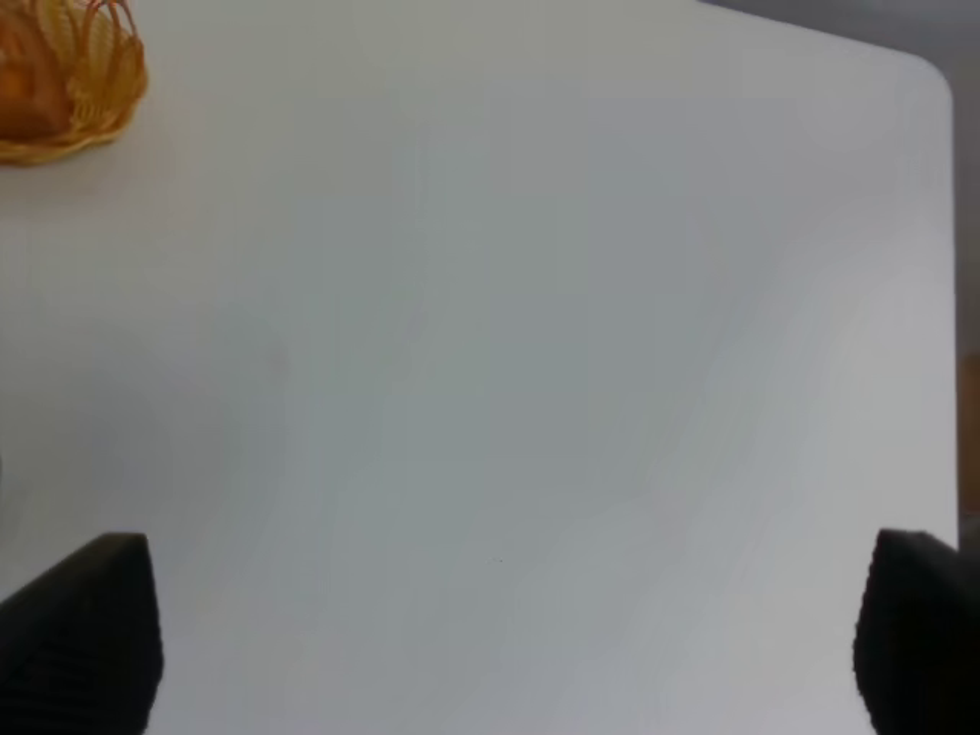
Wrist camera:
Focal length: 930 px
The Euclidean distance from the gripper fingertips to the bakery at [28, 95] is 43 centimeters.
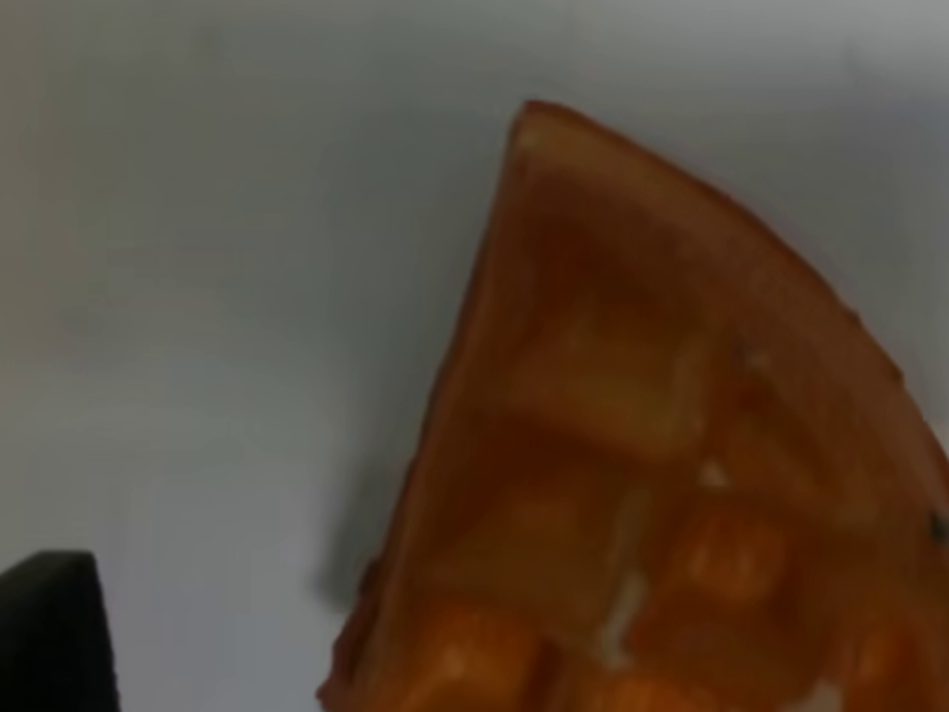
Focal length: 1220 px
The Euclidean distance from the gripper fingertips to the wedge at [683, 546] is 1 centimeter.
